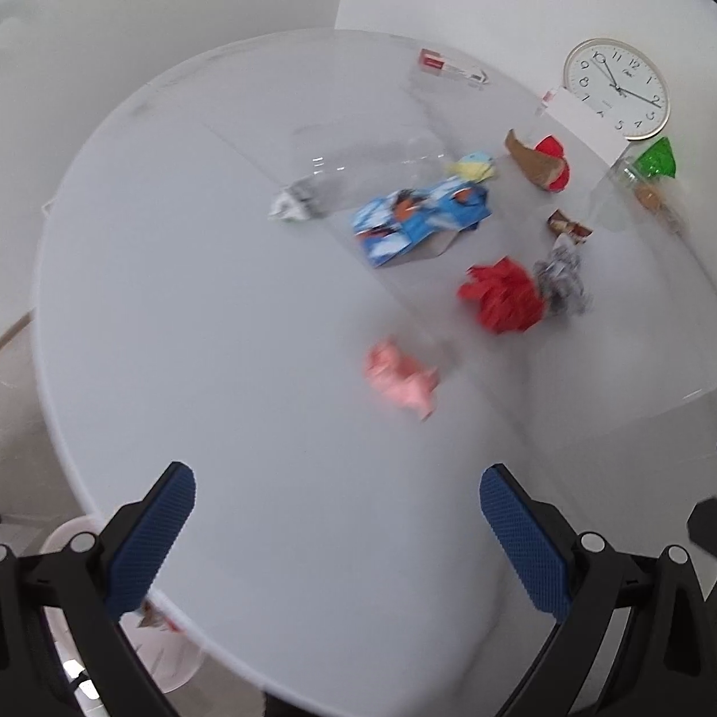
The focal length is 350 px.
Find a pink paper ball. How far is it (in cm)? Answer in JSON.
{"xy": [401, 382], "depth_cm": 19.7}
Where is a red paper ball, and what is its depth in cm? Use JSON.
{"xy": [502, 296], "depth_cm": 20.7}
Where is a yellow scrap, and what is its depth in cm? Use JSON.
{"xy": [473, 167], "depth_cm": 29.3}
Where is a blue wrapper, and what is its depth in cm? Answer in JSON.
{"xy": [418, 221], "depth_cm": 22.6}
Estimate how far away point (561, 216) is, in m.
0.320
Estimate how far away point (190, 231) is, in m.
0.231
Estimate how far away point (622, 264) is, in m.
0.329
